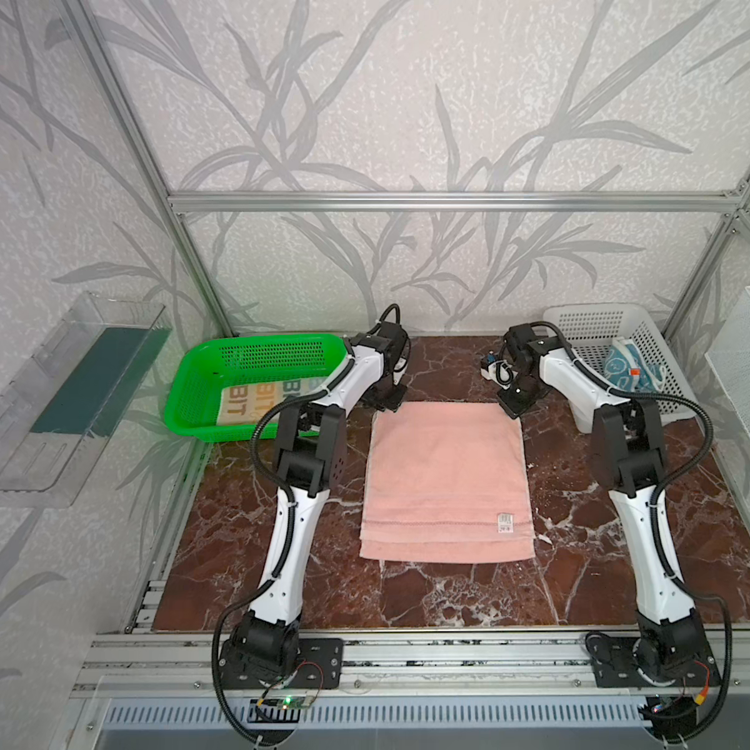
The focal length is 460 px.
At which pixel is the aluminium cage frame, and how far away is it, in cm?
(182, 205), 95.5 cm
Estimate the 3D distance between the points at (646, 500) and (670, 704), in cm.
38.6
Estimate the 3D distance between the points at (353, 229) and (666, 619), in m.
0.933
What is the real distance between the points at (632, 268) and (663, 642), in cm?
82.2
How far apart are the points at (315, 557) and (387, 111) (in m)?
0.843
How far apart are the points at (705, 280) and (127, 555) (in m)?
1.384
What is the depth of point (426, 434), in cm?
102.8
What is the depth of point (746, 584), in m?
0.841
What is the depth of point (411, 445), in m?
1.021
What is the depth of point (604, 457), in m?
0.659
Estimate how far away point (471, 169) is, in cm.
94.1
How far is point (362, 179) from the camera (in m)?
0.950
